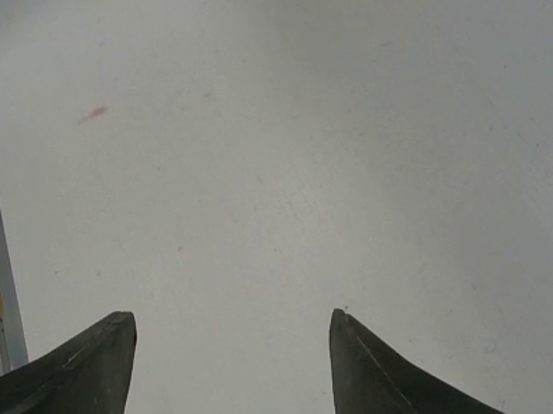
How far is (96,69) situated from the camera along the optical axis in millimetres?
528

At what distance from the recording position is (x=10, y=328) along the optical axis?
406mm

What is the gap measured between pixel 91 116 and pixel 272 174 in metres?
0.188

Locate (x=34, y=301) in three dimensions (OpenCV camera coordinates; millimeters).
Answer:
(-185, 72, 411)

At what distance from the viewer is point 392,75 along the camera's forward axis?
0.445 meters

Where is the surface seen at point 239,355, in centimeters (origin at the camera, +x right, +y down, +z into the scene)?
(-2.4, 9.7, 35.5)

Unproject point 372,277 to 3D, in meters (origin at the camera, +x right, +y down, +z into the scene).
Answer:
(0.063, 0.047, 0.363)

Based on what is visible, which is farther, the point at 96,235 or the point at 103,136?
the point at 103,136

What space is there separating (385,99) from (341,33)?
0.082 m

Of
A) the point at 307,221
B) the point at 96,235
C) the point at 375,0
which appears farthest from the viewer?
the point at 375,0

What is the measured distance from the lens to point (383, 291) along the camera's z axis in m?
0.356

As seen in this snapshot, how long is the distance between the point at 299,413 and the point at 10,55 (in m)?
0.467

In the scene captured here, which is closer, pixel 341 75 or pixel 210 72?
pixel 341 75

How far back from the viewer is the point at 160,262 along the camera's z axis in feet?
1.326

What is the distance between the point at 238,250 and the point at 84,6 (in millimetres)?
345

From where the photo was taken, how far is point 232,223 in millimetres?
408

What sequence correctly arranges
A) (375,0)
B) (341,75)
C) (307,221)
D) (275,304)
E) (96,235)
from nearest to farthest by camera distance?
1. (275,304)
2. (307,221)
3. (96,235)
4. (341,75)
5. (375,0)

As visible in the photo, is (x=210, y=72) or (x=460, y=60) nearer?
(x=460, y=60)

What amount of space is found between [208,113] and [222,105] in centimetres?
1.4

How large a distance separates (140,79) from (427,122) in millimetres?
255

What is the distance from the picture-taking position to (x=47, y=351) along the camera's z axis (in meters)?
0.387

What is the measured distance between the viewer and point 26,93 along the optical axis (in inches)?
21.01

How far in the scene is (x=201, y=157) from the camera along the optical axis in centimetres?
44.6
